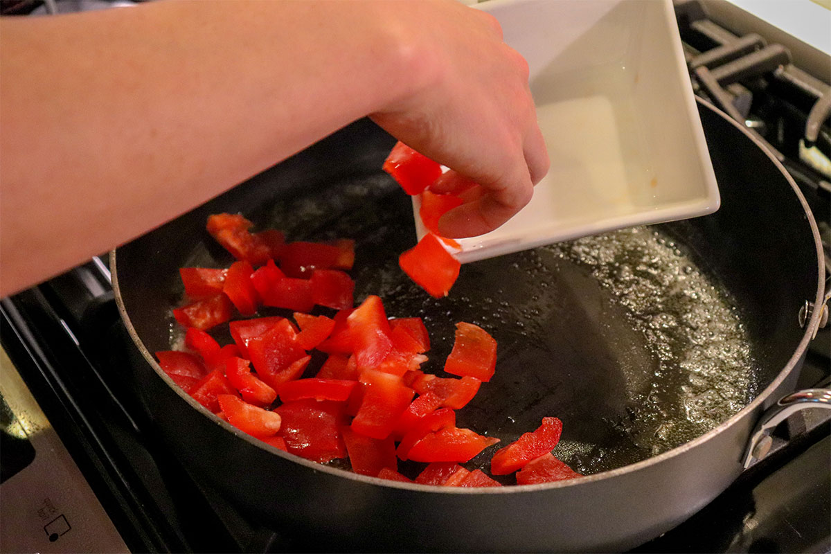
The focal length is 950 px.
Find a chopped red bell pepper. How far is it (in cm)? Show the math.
Pixel: (449, 445)
Opposite edges: (407, 453), (498, 440)
Size in pixels = sqrt((498 - 407)^2 + (453 - 440)^2) = 92 px
Actual size: about 4.2 cm
Distance from the camera = focal length * actual size / size in pixels = 950 * 4.2 / 92 = 43.4 cm
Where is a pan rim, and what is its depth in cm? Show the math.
Pixel: (573, 481)
Opposite edges: (199, 411), (818, 326)
Size in pixels = sqrt((818 - 199)^2 + (411 - 326)^2) = 625 px
Actual size: about 24.1 cm
Distance from the camera = focal length * actual size / size in pixels = 950 * 24.1 / 625 = 36.6 cm
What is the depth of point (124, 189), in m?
0.284
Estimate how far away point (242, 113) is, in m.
0.293
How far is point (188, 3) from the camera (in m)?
0.295
